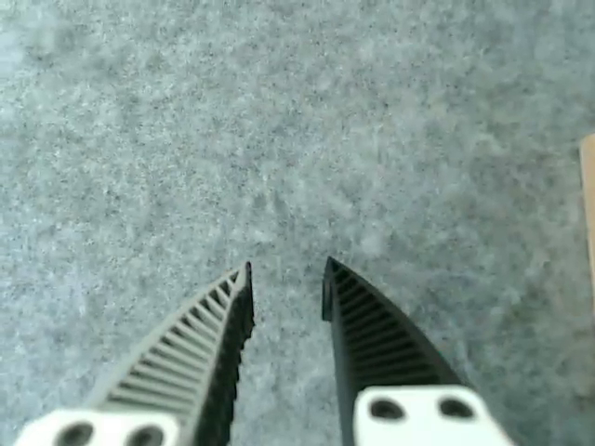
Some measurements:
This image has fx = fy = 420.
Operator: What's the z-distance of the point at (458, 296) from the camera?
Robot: 159 millimeters.
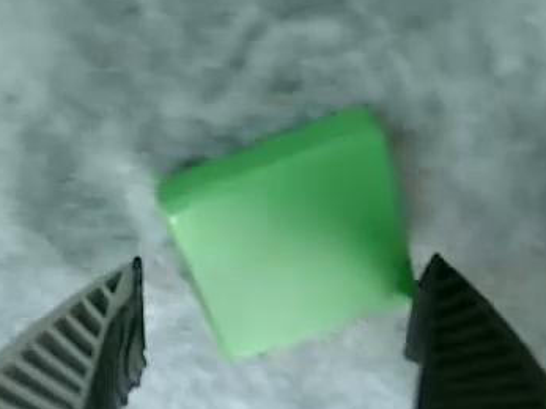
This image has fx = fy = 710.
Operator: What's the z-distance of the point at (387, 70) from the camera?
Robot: 112 millimeters.
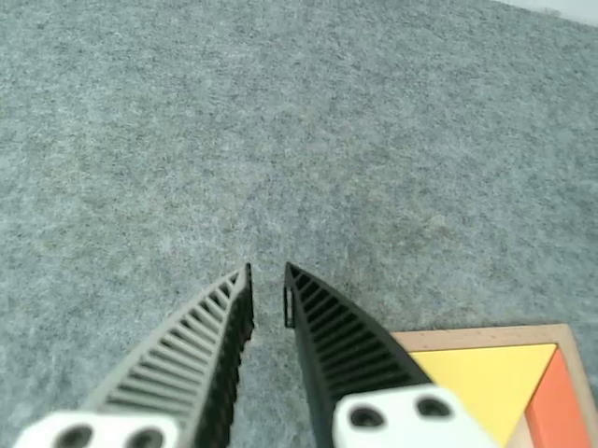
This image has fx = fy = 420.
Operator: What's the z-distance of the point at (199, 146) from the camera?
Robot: 245 millimeters.
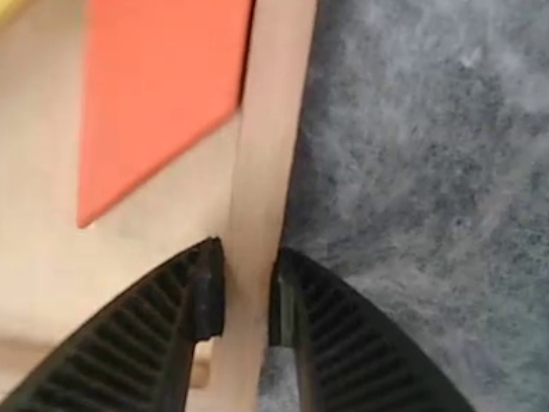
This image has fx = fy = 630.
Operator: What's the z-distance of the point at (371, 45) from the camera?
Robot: 113 millimeters.
